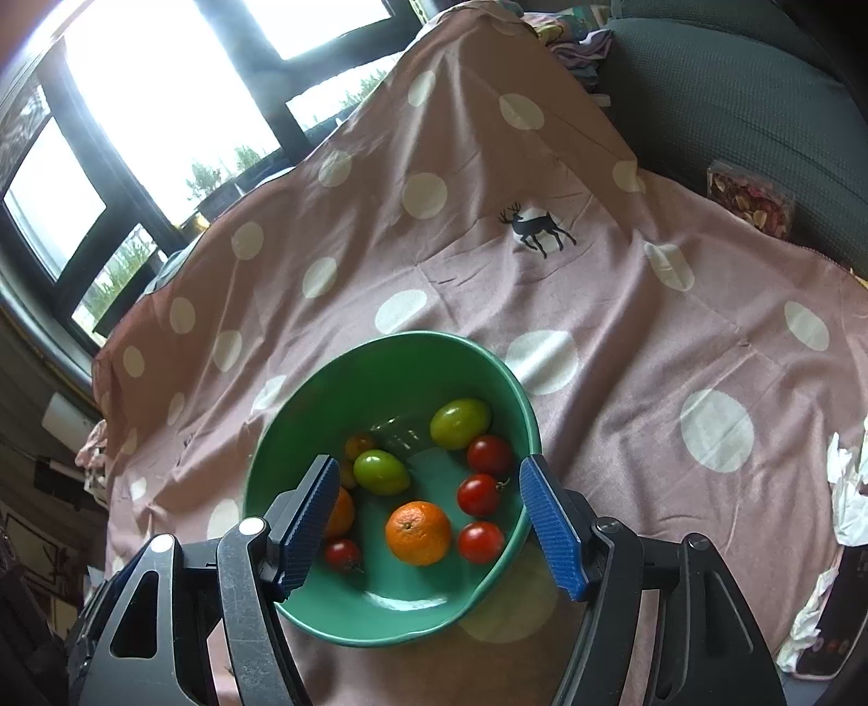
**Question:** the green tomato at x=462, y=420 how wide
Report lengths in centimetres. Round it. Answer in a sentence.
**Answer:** The green tomato at x=462, y=420 is roughly 3 cm across.

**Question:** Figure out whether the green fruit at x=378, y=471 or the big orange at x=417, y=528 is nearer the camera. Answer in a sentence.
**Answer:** Of the big orange at x=417, y=528 and the green fruit at x=378, y=471, nearest the camera position is the big orange.

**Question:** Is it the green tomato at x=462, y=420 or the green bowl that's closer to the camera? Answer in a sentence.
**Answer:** The green tomato at x=462, y=420 and the green bowl differ in depth, and the closer of them is the green tomato.

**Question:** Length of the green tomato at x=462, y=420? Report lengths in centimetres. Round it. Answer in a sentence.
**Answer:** From one end to the other, the green tomato at x=462, y=420 is roughly 5 cm.

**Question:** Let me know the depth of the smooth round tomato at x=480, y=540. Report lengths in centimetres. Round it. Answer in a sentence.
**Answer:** The smooth round tomato at x=480, y=540 appears at a camera distance of 18 cm.

